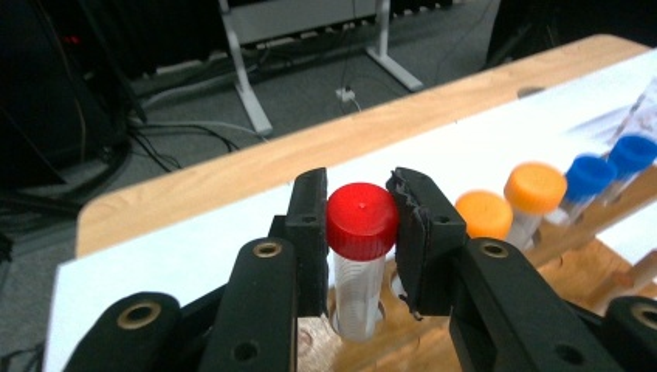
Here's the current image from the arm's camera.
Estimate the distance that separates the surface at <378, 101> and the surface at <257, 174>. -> Roughly 127.8cm
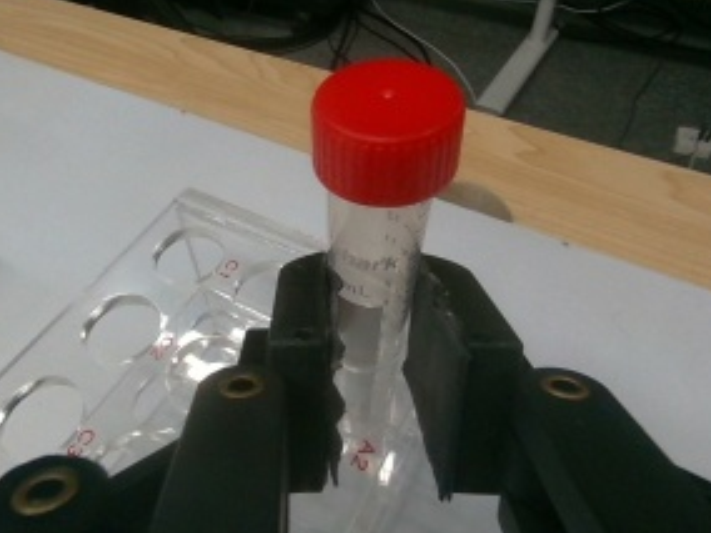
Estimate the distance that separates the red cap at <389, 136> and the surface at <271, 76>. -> Roughly 31.4cm
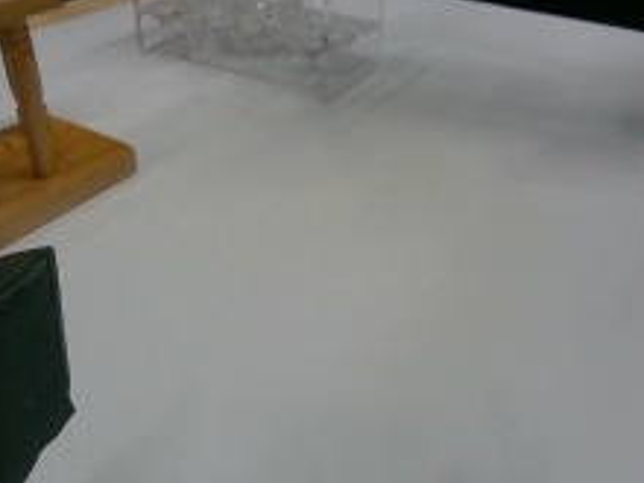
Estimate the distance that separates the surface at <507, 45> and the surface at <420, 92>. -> Roughly 13.7cm
